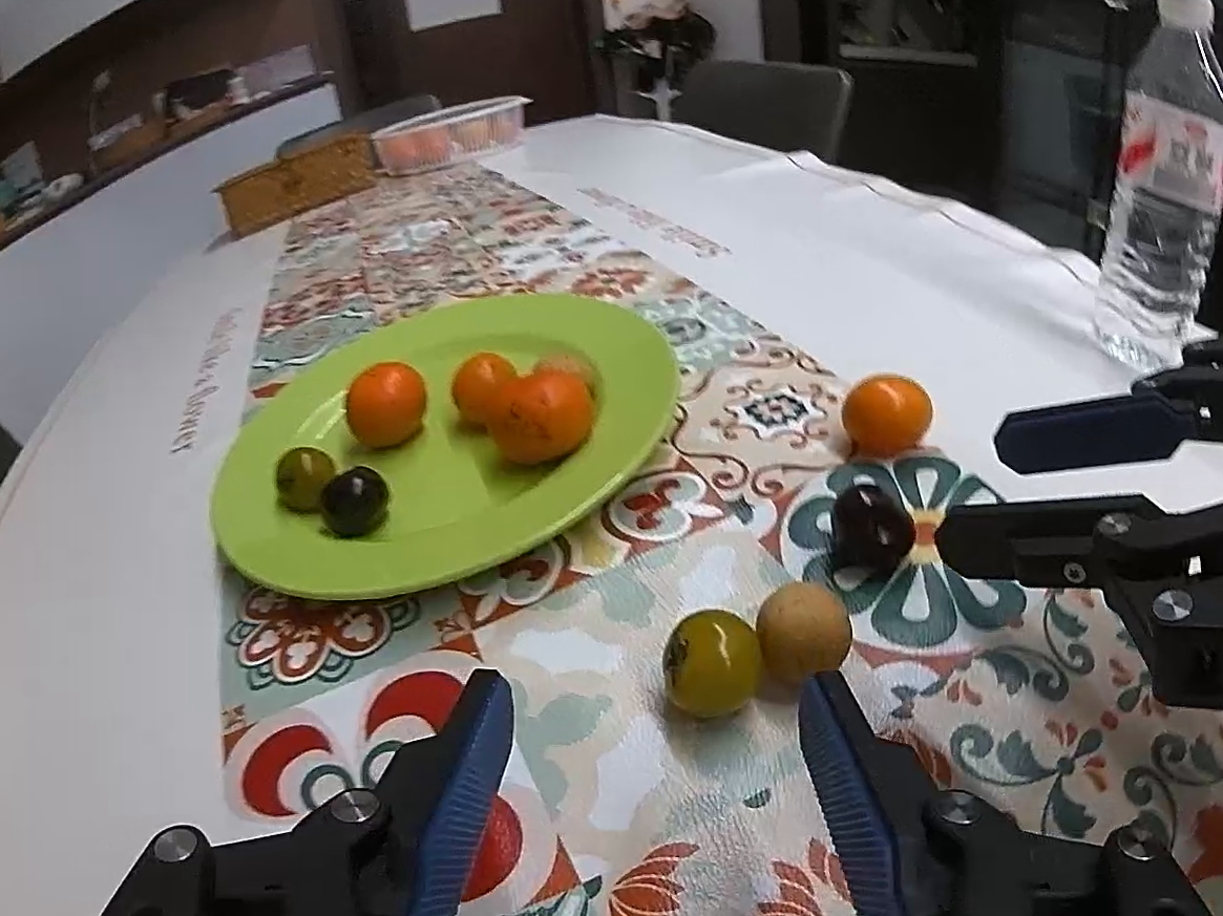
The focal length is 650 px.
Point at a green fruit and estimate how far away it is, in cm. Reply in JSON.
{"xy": [712, 662], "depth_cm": 15.8}
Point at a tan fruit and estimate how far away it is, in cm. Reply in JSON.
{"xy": [803, 631], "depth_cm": 16.2}
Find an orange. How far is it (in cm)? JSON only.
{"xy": [885, 412], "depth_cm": 23.0}
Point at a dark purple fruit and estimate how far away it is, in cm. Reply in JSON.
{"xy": [869, 526], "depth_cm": 19.2}
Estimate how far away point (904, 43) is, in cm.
213.5
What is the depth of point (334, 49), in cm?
145.4
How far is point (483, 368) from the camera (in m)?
0.264
